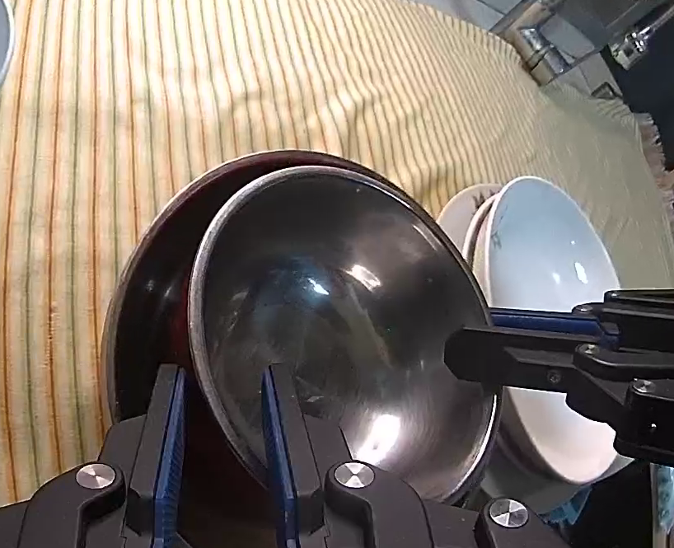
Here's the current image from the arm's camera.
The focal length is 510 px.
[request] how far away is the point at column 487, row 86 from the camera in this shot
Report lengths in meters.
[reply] 0.420 m
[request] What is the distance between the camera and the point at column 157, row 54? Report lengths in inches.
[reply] 9.2 in
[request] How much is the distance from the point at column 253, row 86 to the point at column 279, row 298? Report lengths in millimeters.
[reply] 147 mm
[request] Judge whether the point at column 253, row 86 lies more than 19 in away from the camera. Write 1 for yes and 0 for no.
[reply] 0
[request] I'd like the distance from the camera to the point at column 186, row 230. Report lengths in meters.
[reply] 0.131 m
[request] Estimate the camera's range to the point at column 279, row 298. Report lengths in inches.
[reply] 6.6 in
